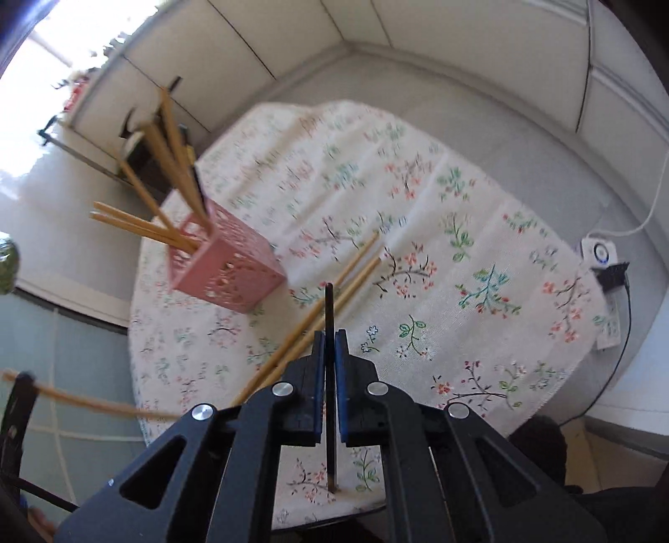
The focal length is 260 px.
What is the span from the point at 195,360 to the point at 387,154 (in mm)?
348

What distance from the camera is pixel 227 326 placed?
0.285 meters

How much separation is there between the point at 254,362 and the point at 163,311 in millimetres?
230

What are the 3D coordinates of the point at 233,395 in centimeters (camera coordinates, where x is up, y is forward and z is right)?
(-13.2, 24.9, -10.7)

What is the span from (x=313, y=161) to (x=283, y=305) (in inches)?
7.54

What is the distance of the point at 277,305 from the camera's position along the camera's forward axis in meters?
0.262

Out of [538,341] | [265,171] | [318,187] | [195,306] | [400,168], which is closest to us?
[538,341]

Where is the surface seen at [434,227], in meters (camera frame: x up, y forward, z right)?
(0.044, 0.215, 0.093)

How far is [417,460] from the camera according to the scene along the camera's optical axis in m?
0.047

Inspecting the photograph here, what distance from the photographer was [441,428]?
2.45 inches

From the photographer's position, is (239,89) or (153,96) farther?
(239,89)

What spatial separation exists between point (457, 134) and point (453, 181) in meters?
0.468

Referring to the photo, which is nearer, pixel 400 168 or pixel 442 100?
pixel 400 168

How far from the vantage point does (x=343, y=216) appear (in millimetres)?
263

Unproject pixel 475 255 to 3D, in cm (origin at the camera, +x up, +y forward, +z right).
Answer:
(1.7, 19.2, 12.2)

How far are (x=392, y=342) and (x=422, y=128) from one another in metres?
0.635

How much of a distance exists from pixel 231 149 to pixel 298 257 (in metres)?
0.315

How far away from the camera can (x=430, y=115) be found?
1.949ft

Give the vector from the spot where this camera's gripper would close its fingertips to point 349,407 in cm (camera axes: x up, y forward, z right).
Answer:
(-0.3, -5.9, 0.5)

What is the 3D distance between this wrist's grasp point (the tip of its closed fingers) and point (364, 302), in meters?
0.099

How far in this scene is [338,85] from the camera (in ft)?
2.758

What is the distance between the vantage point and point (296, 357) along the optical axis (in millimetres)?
231

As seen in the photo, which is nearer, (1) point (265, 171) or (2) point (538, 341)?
(2) point (538, 341)

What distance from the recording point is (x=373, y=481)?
6.32 inches

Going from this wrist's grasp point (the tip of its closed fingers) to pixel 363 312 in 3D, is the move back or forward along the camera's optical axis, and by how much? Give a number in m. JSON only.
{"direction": "forward", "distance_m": 0.091}

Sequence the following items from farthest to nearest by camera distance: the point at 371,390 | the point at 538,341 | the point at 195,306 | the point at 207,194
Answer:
the point at 207,194
the point at 195,306
the point at 538,341
the point at 371,390

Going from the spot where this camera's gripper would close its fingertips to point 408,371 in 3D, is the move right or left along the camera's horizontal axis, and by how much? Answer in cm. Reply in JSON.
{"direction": "right", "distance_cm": 6.0}
